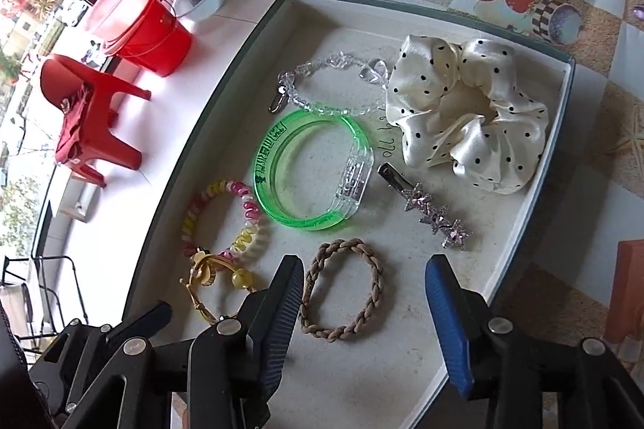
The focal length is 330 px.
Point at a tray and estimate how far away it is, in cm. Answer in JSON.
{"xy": [349, 401], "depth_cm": 16.5}
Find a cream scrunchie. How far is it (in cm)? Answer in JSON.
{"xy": [494, 155], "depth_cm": 15.1}
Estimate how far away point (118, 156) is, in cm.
106.1
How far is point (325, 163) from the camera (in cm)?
20.4
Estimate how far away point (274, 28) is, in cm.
22.8
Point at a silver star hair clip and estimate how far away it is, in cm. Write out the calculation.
Pixel: (417, 199)
Endpoints: (381, 165), (464, 245)
Size in the image = √((464 - 381)² + (245 - 165)²) = 115 px
Physical size ≈ 6.3 cm
Distance = focal length · physical size / size in the image = 330 · 6.3 / 115 = 18.1 cm
